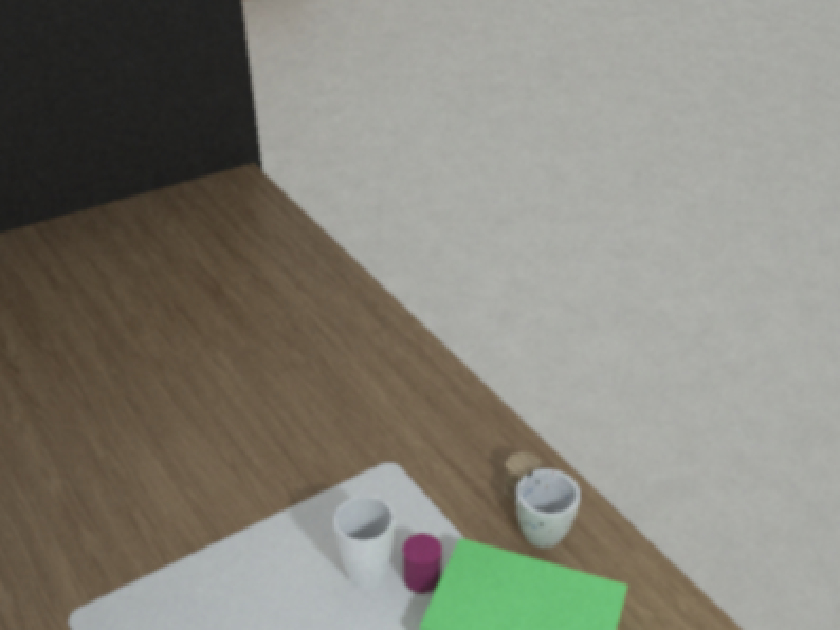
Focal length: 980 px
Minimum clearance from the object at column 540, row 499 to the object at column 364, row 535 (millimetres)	115mm
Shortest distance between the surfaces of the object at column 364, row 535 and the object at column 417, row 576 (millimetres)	9mm
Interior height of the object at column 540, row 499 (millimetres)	55mm
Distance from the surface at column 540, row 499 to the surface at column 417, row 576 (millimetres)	145mm
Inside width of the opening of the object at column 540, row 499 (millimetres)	50mm
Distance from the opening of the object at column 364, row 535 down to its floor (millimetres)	72mm
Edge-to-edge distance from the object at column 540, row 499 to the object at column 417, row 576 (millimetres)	79mm
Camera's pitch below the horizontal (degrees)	38°
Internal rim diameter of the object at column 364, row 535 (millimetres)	47mm
